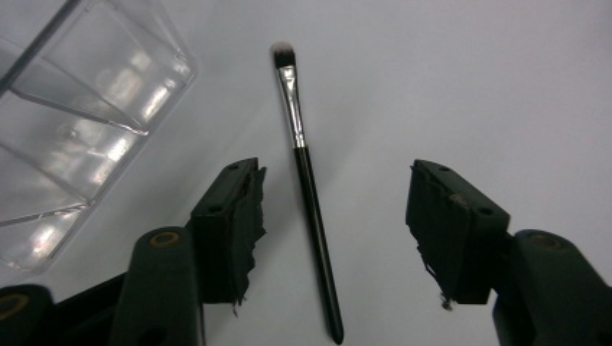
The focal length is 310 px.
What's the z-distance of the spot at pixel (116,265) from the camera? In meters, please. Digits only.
0.148
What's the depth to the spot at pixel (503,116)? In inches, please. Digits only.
6.9
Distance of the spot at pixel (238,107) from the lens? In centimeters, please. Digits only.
15.5
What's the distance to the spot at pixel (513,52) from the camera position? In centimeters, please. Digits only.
17.6
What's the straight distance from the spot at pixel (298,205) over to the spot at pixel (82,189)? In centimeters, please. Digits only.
10.1
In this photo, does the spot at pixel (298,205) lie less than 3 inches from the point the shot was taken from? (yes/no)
no
